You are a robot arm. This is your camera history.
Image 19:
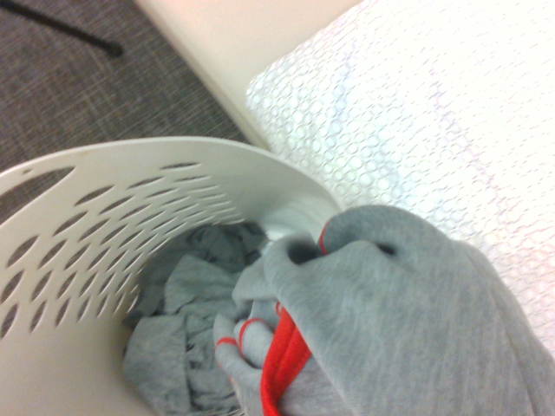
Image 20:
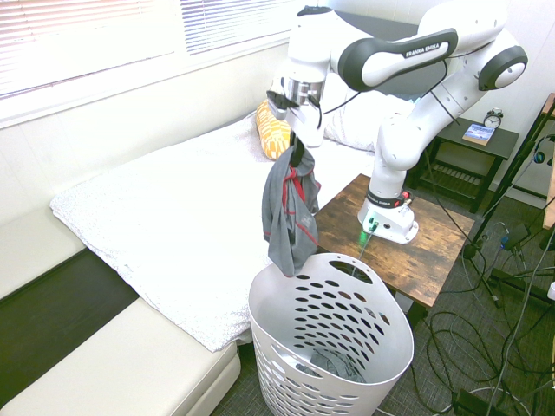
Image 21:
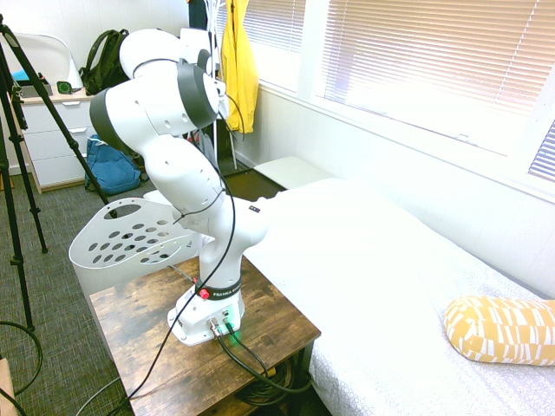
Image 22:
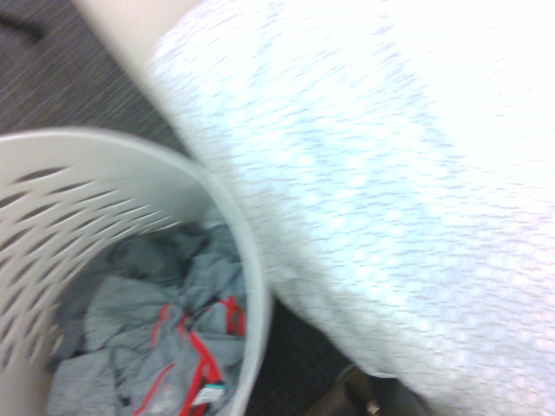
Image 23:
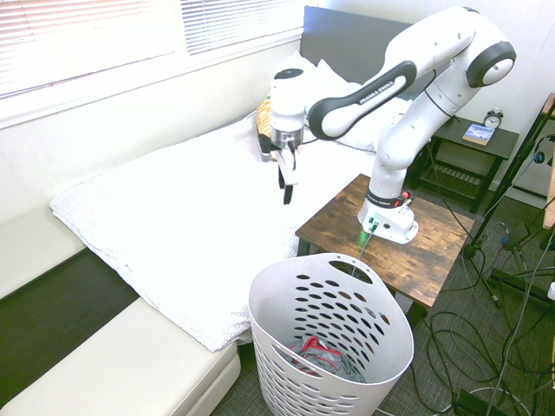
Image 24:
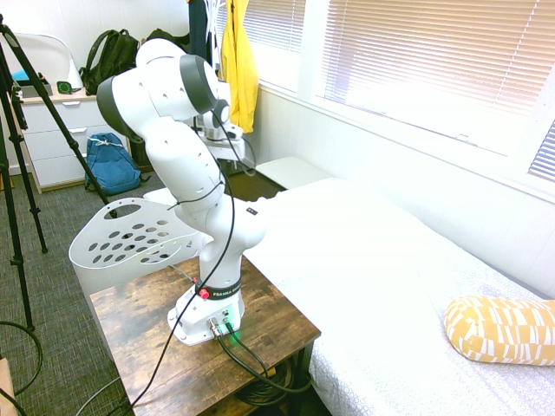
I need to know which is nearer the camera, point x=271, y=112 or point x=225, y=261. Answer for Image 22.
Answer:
point x=271, y=112
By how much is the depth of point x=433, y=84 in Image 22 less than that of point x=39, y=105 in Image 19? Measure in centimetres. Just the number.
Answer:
75.7
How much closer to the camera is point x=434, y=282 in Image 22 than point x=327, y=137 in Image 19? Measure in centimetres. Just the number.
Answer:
19.1
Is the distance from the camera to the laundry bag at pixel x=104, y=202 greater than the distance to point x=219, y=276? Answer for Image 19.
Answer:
nope
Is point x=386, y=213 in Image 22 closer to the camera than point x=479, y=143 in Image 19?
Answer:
yep
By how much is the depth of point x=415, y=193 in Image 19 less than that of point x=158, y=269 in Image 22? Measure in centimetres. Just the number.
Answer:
22.6
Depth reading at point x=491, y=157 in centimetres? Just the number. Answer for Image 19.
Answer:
64.4
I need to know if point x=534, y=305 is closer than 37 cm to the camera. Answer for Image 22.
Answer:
nope
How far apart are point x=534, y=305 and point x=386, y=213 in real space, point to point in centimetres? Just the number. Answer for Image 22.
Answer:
15.3
